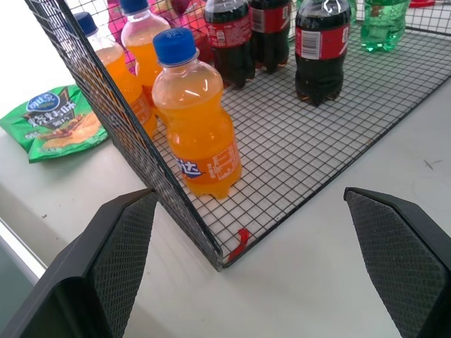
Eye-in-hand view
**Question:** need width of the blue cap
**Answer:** 1.1 inches

